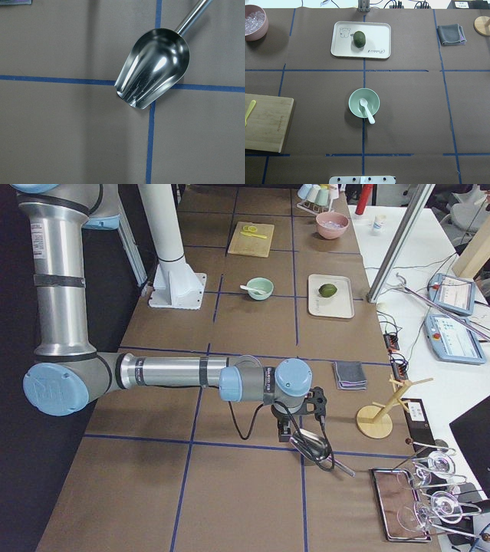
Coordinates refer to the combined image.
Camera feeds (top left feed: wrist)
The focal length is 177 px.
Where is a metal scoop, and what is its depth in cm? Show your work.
Position in the image: (153, 72)
Edge pixels: (140, 37), (188, 61)
Span in the image = √((188 − 140)² + (61 − 37)²) = 54 px
Actual span ≈ 9.1 cm
Depth = focal length × actual span ÷ span in the image = 177 × 9.1 ÷ 54 = 29.8 cm
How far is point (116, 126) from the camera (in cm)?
34.6
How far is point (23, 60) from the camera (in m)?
0.368
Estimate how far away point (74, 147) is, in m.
0.355
